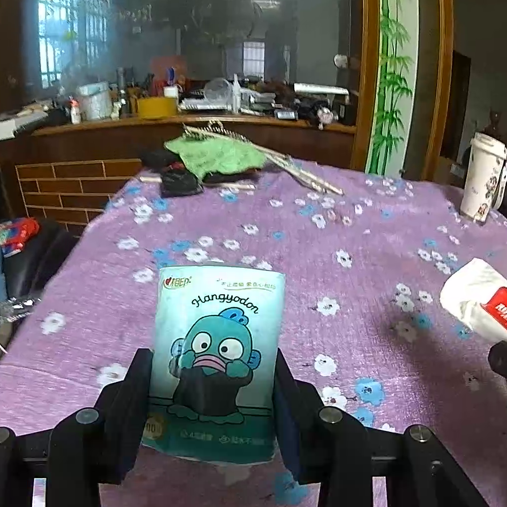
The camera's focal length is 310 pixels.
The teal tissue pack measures 4.3 centimetres across.
